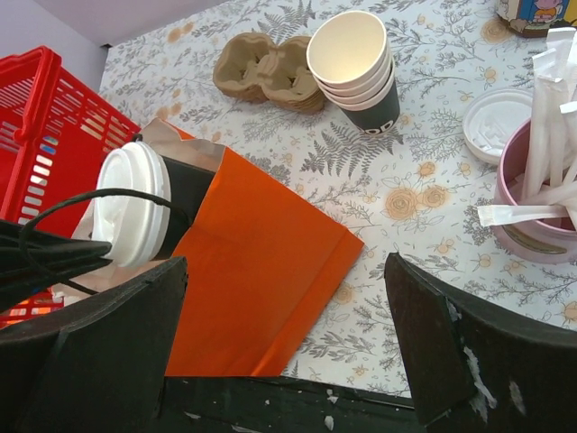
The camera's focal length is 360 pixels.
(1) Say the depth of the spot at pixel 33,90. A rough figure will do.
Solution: 49 centimetres
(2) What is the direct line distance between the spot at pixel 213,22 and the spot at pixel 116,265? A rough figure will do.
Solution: 67 centimetres
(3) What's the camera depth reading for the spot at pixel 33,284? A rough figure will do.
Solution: 20 centimetres
